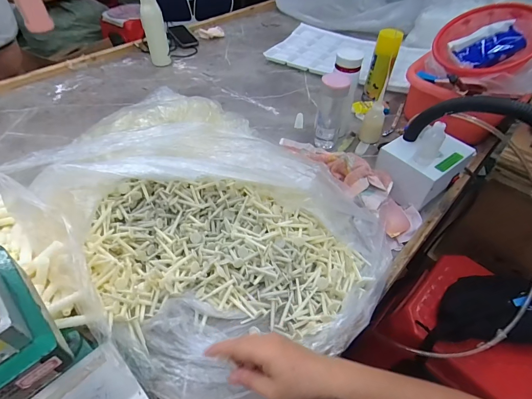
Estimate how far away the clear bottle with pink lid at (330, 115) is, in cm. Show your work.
Opposite edges: (337, 71), (324, 149)
True size across the view ≈ 19.1 cm
Apparent size = √((337 - 324)² + (149 - 71)²) = 79 px
Focal length ≈ 310 px
Distance from the camera = focal length · true size / apparent size = 310 · 19.1 / 79 = 74.9 cm
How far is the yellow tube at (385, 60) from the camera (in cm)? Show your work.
Opposite edges: (393, 28), (369, 100)
True size across the view ≈ 21.6 cm
Apparent size = √((393 - 369)² + (100 - 28)²) = 76 px
Distance from the camera = focal length · true size / apparent size = 310 · 21.6 / 76 = 88.1 cm
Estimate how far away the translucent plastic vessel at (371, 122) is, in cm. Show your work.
Opposite edges: (380, 100), (367, 143)
True size across the view ≈ 11.8 cm
Apparent size = √((380 - 367)² + (143 - 100)²) = 45 px
Distance from the camera = focal length · true size / apparent size = 310 · 11.8 / 45 = 81.3 cm
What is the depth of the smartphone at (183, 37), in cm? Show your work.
Opposite edges: (172, 26), (192, 47)
True size across the view ≈ 11.5 cm
Apparent size = √((192 - 172)² + (47 - 26)²) = 29 px
Distance from the camera = focal length · true size / apparent size = 310 · 11.5 / 29 = 122.9 cm
